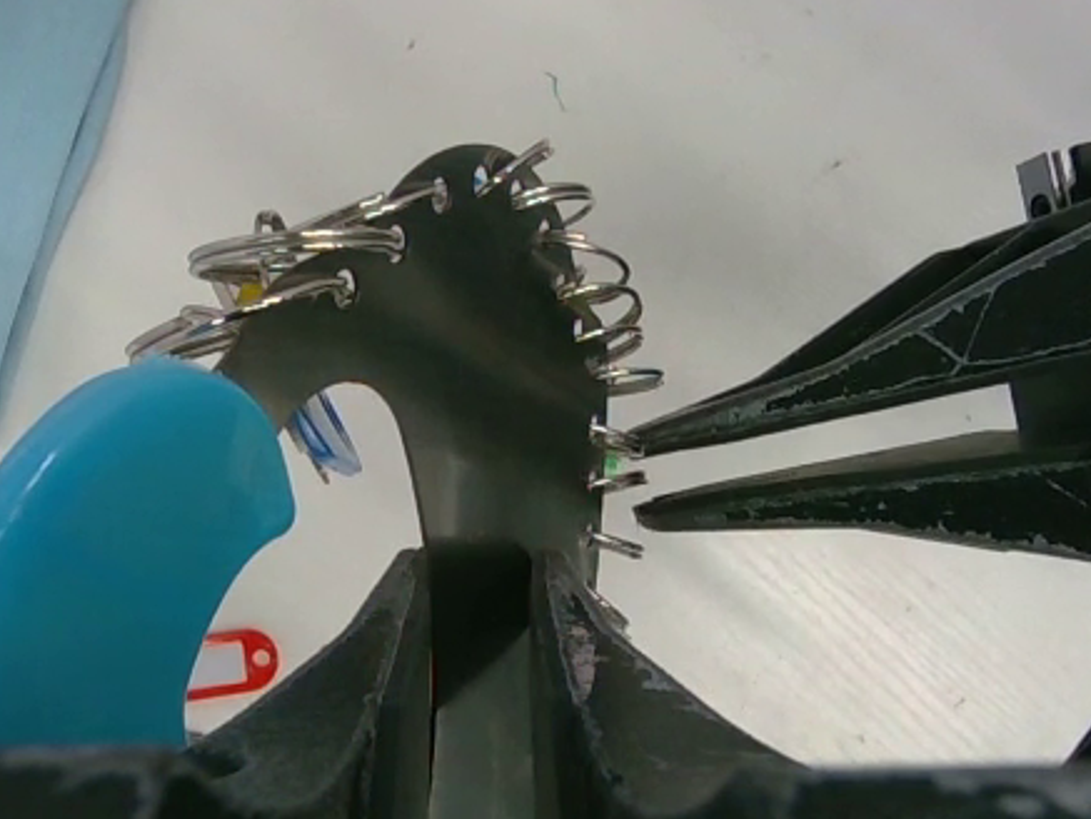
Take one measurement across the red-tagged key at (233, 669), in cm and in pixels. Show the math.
True size ≈ 2.2 cm
Edges: (233, 630), (233, 692)
Size in the image = 692 - 630 = 62 px
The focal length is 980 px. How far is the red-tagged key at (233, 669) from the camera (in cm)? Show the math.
Distance from the camera = focal length · true size / size in the image = 980 · 2.2 / 62 = 34.8 cm
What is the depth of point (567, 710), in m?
0.087
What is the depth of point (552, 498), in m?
0.146
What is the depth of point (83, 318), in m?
0.357
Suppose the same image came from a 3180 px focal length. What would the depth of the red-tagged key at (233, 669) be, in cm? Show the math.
Distance from the camera = focal length · true size / size in the image = 3180 · 2.2 / 62 = 112.8 cm
